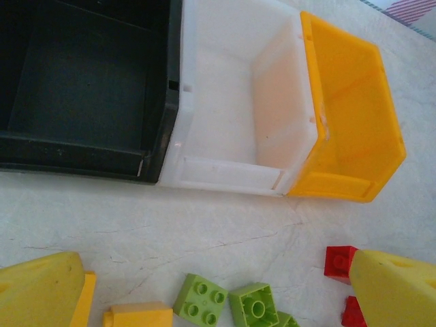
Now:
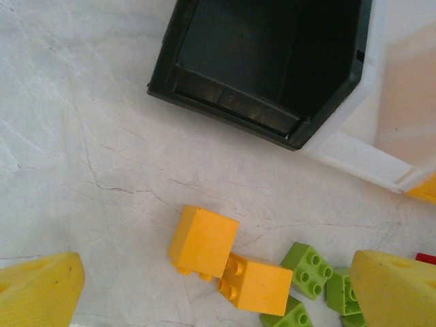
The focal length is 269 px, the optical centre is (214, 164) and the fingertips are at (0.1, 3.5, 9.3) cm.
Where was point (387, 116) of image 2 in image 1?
[259, 126]
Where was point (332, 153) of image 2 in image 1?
[192, 178]
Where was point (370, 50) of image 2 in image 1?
[185, 78]
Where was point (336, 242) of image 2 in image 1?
[235, 261]
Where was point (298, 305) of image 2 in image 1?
out of view
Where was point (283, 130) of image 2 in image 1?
[133, 168]
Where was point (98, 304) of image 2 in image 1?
out of view
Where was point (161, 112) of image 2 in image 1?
[3, 181]
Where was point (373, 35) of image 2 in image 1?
[185, 64]
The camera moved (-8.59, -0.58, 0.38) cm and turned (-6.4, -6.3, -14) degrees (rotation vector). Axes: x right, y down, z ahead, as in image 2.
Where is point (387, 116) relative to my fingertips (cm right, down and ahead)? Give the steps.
Same point in image 1: (259, 126)
Lens distortion: small
Without the rotation = (259, 126) rotated by (6.4, 6.3, 14) degrees = (303, 110)
Parallax in x = 303 − 387 = -84 px
Pixels from centre = 303 − 214 = 89 px
Depth = (focal length × move right − pixels from centre × move ahead) ÷ parallax = (269 × (-8.59) − 89 × 0.38) ÷ (-84) = (-2310.71 − 33.82) ÷ (-84) = -2344.53 ÷ (-84) = 27.9 cm
Right of the camera ≈ 18.2 cm
Down from the camera ≈ -5.1 cm
Offset = (right, down, depth) − fingertips = (18.2, -5.1, 27.9) − (0.1, 3.5, 9.3) = (18.1, -8.6, 18.6) cm
Would closing now pinch that exact spot? no
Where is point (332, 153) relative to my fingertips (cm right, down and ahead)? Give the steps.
Same point in image 1: (192, 178)
Lens distortion: small
Without the rotation = (192, 178) rotated by (6.4, 6.3, 14) degrees = (222, 146)
Parallax in x = 222 − 332 = -110 px
Pixels from centre = 222 − 214 = 8 px
Depth = (focal length × move right − pixels from centre × move ahead) ÷ parallax = (269 × (-8.59) − 8 × 0.38) ÷ (-110) = (-2310.71 − 3.04) ÷ (-110) = -2313.75 ÷ (-110) = 21.0 cm
Right of the camera = (x − centre x) × depth ÷ focal length = (332 − 214) × 21.0 ÷ 269 = 9.2 cm
Down from the camera = (y − centre y) × depth ÷ focal length = (153 − 164) × 21.0 ÷ 269 = -0.9 cm
Offset = (right, down, depth) − fingertips = (9.2, -0.9, 21.0) − (0.1, 3.5, 9.3) = (9.1, -4.4, 11.7) cm
Would closing now pinch that exact spot? no
